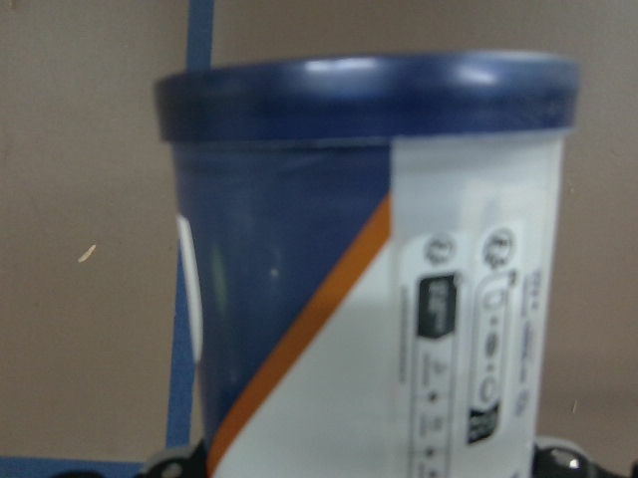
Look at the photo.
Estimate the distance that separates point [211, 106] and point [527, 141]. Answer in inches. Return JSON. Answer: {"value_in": 3.3}
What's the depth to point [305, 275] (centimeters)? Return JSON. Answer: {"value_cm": 9.3}
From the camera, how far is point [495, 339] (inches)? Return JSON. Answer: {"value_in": 4.7}
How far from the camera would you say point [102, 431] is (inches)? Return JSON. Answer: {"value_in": 7.7}
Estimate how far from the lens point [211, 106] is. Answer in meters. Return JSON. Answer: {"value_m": 0.095}
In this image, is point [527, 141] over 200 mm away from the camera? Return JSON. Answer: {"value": false}
